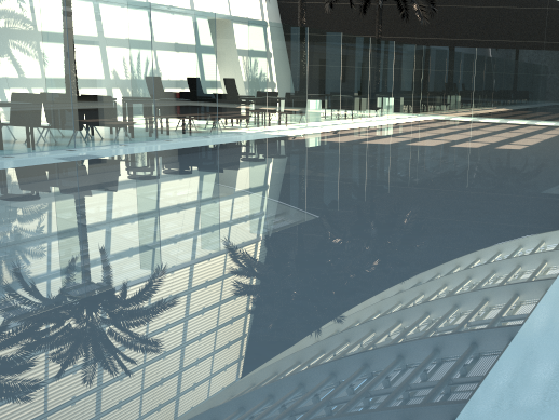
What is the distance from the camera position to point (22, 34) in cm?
1686

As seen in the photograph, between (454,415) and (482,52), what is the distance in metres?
35.8

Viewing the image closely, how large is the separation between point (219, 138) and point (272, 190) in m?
9.40

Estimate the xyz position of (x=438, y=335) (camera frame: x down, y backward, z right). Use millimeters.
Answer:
(763, -5845, 992)

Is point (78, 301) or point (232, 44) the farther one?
point (232, 44)

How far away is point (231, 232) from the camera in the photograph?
9.62 metres

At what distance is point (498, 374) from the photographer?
5.03m

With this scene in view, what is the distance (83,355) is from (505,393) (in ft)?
7.65

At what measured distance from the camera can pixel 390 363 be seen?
5229mm

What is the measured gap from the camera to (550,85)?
124 ft

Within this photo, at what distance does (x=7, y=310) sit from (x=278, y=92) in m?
20.7

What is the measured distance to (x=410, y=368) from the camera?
5126 millimetres

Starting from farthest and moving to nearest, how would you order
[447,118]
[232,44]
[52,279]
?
[447,118] > [232,44] > [52,279]

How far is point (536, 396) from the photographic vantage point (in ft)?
15.1

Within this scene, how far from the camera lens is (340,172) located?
52.4 feet

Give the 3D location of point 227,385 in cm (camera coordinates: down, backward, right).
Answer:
(89, -481, -28)

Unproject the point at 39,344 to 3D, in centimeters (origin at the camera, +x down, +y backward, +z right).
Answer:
(77, -553, -137)

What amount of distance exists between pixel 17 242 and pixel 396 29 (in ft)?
112

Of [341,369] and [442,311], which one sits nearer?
[341,369]

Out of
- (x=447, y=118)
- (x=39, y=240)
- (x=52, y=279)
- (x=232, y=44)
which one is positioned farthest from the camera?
(x=447, y=118)

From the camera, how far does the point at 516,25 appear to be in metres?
39.4

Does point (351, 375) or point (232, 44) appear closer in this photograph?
point (351, 375)

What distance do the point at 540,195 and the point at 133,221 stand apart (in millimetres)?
6192
